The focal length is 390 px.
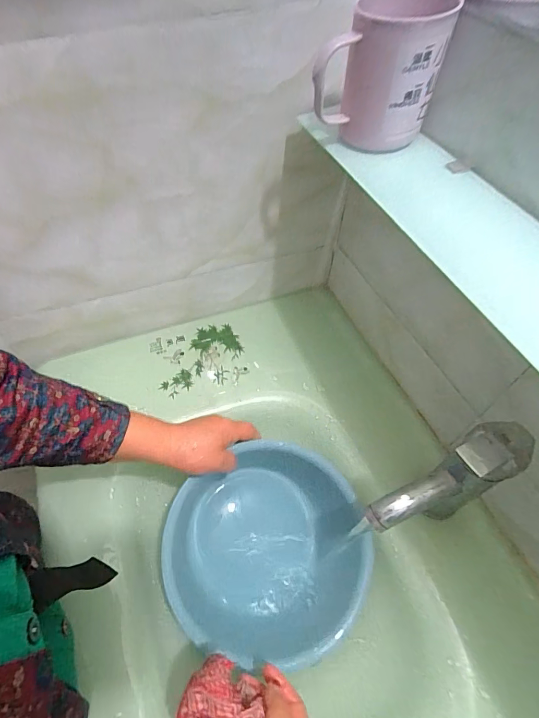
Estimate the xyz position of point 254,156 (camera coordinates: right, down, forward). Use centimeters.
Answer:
(-2.5, -25.7, 50.8)

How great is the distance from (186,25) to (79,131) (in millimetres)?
141

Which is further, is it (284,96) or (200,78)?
(284,96)

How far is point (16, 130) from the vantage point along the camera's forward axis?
1.194 feet

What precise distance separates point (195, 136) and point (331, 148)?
156 mm

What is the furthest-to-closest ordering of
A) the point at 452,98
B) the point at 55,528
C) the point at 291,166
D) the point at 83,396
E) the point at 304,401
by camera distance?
the point at 304,401 > the point at 291,166 > the point at 55,528 > the point at 452,98 > the point at 83,396

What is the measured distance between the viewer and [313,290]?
2.376 feet

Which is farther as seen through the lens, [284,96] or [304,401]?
[304,401]

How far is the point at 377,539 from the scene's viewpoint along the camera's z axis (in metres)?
0.498

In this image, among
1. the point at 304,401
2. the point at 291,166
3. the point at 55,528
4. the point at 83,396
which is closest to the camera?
the point at 83,396

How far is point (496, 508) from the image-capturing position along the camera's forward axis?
1.551ft

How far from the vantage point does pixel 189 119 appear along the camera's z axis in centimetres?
43.5

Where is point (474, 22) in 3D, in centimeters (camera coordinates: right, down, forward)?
(17.5, -29.4, 37.9)

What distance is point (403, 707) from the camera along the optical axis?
0.400m

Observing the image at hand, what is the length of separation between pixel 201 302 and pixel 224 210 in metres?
0.174

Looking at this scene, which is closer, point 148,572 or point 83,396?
point 83,396

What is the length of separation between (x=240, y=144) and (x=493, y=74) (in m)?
0.257

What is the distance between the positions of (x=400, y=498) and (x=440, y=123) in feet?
1.220

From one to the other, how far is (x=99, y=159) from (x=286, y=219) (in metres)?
0.274

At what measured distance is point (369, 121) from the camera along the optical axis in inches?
15.56

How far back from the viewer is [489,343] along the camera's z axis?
43.7cm

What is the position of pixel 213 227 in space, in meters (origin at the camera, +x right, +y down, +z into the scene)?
(-0.085, -0.185, 0.554)

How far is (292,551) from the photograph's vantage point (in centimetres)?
52.3
